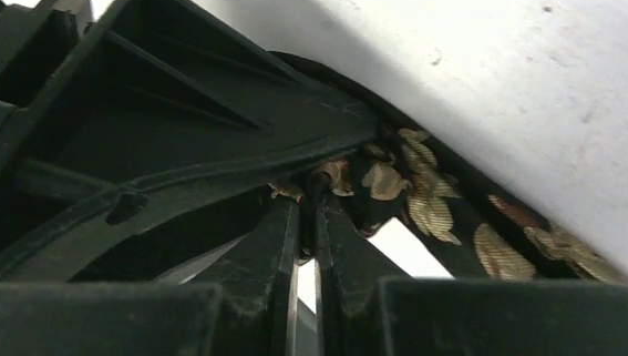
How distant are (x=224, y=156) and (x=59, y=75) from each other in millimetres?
43

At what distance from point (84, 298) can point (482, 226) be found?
126 millimetres

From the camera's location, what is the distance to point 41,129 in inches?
4.00

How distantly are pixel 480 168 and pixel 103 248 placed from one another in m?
0.10

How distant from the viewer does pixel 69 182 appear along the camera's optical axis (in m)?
0.10

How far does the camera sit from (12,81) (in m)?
0.11

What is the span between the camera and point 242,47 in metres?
0.14

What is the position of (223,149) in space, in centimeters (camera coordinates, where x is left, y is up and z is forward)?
(2.4, 0.8, 12.7)

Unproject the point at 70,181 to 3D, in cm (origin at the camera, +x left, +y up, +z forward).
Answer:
(5.1, -0.1, 10.0)

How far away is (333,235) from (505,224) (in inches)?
2.37

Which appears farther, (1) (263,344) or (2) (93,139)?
(2) (93,139)

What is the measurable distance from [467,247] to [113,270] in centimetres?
10.3

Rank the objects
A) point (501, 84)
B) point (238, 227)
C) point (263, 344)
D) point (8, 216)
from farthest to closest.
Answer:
point (238, 227), point (501, 84), point (8, 216), point (263, 344)

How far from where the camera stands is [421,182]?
148 mm

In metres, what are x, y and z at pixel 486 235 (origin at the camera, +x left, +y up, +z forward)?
(-0.050, -0.017, 0.140)

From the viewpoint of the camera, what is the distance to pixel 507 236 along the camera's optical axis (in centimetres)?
13.9

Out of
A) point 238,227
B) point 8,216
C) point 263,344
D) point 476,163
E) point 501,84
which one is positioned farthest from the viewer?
point 238,227

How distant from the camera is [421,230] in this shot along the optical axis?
157 millimetres

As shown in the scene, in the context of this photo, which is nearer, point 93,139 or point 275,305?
point 275,305

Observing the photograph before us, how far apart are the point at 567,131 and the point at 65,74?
117 millimetres

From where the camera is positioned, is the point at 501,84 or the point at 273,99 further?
the point at 273,99

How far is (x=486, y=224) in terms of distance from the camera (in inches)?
5.56

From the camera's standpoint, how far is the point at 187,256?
0.15 m
